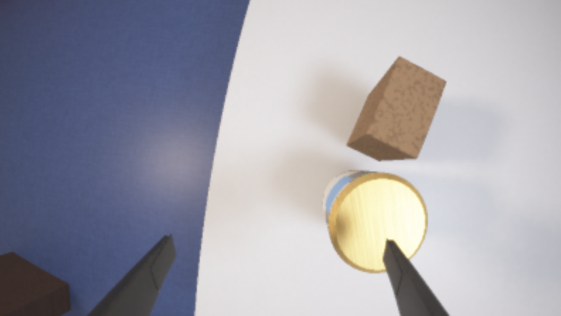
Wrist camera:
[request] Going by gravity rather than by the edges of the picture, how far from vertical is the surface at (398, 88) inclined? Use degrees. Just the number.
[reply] 90
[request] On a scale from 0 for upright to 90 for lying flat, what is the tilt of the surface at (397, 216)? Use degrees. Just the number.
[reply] 90
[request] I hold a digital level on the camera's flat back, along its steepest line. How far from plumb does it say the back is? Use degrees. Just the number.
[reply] 84
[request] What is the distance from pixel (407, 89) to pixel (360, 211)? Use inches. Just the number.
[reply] 3
